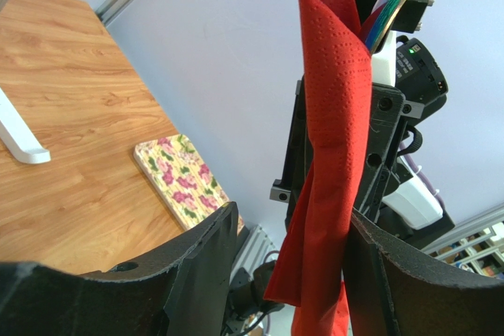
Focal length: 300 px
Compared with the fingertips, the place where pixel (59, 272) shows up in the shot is lower.
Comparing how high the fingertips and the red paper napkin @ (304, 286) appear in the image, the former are higher.
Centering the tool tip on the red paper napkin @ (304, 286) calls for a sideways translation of 0.8cm right.
